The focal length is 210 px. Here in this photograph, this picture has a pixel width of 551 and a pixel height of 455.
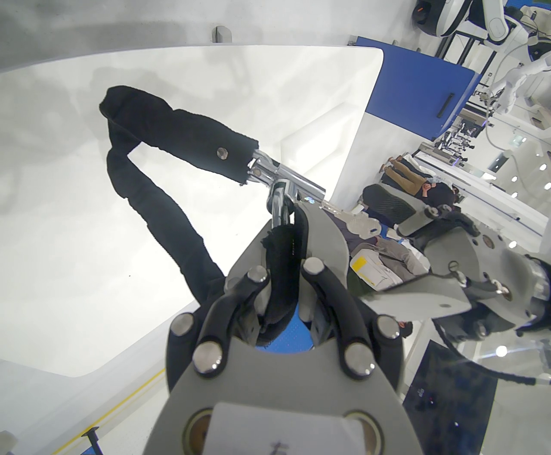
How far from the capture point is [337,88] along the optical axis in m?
0.49

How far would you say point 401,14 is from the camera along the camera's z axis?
157.5 cm

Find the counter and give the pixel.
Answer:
(65, 172)

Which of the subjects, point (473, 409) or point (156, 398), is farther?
point (473, 409)

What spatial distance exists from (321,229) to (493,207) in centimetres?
599.2

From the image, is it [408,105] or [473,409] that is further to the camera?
[473,409]

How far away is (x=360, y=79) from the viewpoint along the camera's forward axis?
0.53 metres

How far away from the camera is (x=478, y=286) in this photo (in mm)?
120

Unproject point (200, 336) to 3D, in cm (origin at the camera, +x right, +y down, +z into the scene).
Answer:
(-2.7, 3.7, 6.2)

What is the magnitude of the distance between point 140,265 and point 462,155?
20.864 feet

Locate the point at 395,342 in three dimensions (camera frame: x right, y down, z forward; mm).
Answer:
(34, 39, 64)

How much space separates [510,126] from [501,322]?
6285 millimetres

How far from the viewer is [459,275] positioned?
123 mm

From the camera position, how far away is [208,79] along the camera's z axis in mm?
274

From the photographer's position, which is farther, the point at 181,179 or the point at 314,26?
the point at 314,26

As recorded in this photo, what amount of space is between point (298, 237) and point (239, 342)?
0.06 metres

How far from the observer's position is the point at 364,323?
7.0 centimetres

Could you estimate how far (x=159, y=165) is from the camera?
0.30 metres
